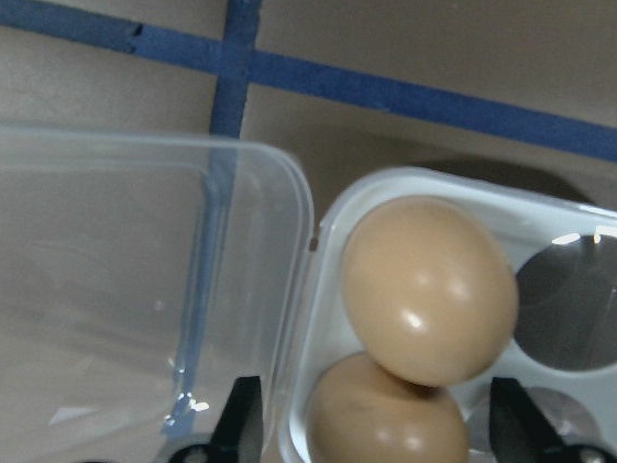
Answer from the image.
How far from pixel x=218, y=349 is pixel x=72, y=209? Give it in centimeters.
6.9
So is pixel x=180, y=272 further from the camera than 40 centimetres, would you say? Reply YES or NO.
NO
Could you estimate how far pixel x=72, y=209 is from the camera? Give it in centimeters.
17.4
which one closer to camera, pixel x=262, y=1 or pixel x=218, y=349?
pixel x=262, y=1
